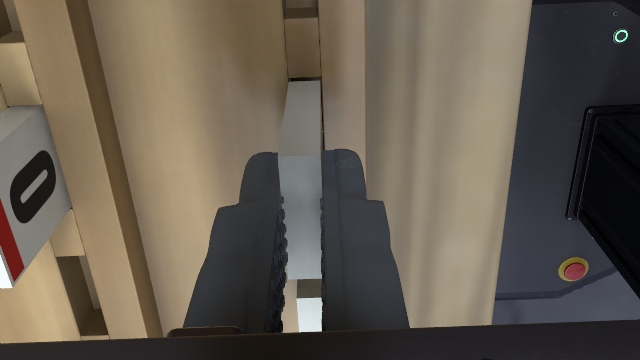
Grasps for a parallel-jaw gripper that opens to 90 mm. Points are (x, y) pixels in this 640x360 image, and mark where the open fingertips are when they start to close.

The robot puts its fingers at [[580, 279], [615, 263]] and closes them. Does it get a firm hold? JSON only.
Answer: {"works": false, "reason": "slips"}

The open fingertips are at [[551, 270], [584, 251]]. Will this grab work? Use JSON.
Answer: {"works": false, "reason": "slips"}

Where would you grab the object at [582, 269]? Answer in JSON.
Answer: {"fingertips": [[556, 278], [590, 261]]}

